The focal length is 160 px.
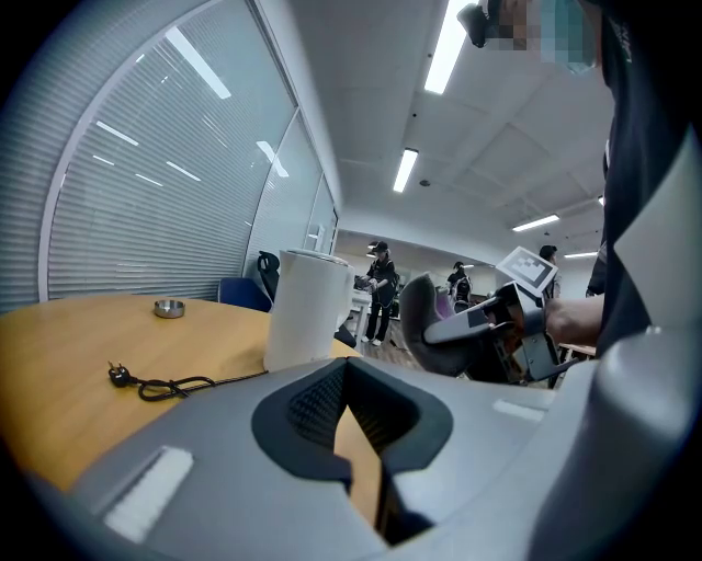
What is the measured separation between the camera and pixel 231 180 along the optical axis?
0.769 meters

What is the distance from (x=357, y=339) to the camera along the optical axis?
5.964 ft

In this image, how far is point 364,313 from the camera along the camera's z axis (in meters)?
1.758

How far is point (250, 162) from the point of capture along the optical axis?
0.860 metres

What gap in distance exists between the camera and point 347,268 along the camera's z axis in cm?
34.2

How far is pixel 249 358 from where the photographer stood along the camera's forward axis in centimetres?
32.1

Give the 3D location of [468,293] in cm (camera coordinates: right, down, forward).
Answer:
(211.4, 25.2, 254.0)

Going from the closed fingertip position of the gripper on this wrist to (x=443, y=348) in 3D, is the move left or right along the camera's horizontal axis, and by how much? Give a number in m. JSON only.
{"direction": "right", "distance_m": 0.108}

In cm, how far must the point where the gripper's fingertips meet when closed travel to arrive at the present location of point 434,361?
13.0

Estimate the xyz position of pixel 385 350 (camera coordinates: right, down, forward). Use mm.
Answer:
(586, 1141, 2490)

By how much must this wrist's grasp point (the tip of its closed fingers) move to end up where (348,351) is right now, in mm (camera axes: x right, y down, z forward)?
(-10, 169, 374)

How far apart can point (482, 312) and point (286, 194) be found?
66.91 inches

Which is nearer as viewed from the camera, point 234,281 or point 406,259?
point 234,281

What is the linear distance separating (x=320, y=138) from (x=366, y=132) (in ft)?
4.090

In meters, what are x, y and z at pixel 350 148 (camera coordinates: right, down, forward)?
(0.034, -2.676, 2.874)

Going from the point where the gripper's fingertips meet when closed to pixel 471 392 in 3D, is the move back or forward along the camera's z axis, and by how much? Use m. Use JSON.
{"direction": "back", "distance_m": 0.054}

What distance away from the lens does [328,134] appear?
76.93 inches

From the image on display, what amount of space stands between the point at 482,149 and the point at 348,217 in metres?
3.481

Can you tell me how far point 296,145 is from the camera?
1.315 metres

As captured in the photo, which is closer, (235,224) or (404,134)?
(235,224)

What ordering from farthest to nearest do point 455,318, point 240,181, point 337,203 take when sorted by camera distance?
point 337,203 → point 240,181 → point 455,318

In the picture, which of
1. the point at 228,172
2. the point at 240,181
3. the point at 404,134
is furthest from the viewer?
the point at 404,134

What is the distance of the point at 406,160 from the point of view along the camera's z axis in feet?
7.138

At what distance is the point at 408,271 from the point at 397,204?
80.26 inches

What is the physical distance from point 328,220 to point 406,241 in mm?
2273

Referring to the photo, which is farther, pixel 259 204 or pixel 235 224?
pixel 259 204

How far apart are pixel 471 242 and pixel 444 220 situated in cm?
104.6
